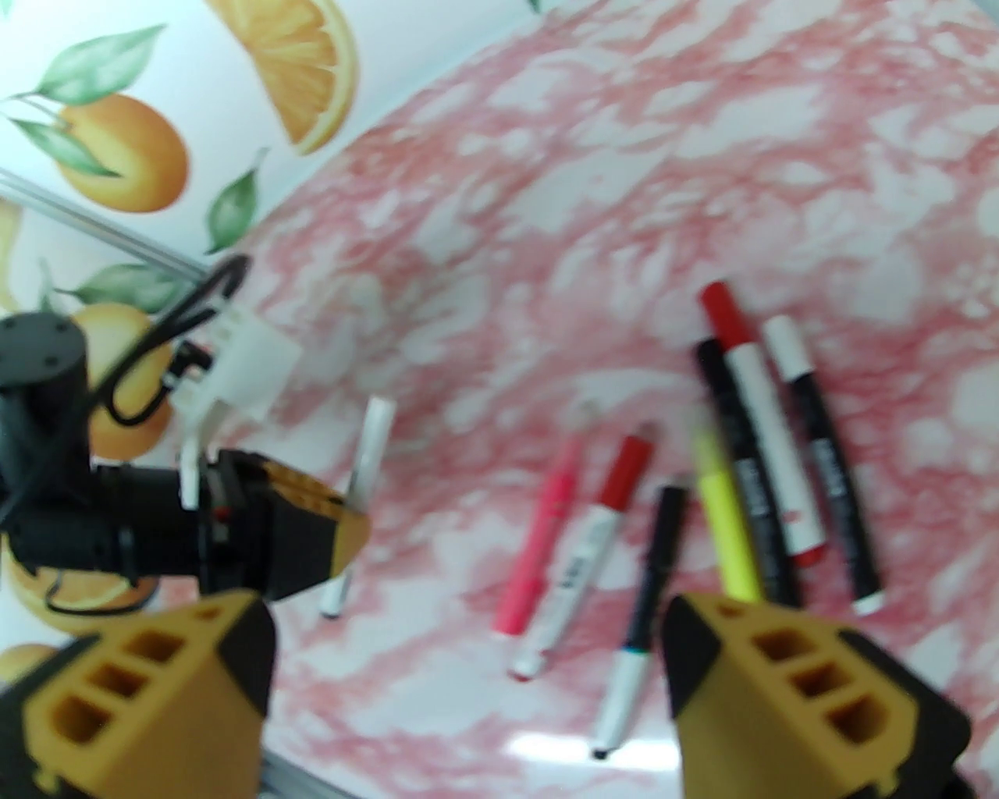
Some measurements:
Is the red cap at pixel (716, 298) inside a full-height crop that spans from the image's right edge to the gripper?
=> yes
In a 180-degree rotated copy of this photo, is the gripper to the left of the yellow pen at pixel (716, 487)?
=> no
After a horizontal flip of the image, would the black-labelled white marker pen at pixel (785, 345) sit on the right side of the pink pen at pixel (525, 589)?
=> no
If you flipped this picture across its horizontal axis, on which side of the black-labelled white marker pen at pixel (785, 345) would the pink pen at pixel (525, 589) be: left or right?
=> left
